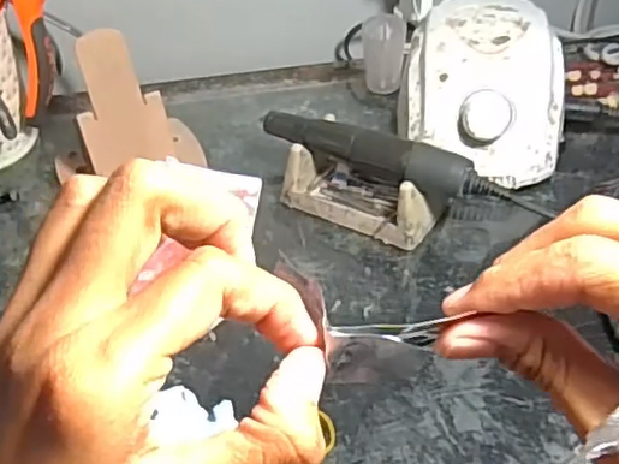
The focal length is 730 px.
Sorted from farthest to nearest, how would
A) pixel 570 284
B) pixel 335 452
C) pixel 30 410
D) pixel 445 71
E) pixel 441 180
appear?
pixel 445 71 > pixel 441 180 > pixel 335 452 > pixel 570 284 > pixel 30 410

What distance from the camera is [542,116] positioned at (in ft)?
1.540

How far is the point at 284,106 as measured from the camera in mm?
584

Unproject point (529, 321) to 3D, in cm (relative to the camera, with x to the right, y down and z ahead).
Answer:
(5.8, 2.3, 19.3)

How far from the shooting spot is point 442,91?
47.5 centimetres

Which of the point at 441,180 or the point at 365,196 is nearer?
the point at 441,180

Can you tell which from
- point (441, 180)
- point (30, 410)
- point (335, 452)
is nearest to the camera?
point (30, 410)

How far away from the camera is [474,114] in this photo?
461 millimetres

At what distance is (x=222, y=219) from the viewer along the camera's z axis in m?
0.182

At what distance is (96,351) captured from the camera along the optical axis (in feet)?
0.509

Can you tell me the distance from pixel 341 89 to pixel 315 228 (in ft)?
0.551

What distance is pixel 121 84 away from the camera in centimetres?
48.5

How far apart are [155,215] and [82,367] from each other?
0.039 m

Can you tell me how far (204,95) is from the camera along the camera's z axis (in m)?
0.600

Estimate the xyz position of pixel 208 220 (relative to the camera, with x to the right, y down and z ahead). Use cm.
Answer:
(-2.5, -0.3, 18.0)

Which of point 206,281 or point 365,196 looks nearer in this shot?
point 206,281

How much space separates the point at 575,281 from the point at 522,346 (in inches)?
1.02

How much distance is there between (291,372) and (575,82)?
0.470m

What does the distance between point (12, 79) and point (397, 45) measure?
279 mm

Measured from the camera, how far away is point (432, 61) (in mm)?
481

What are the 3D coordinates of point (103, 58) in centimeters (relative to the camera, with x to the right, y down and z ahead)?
(-13.6, -11.5, 47.7)
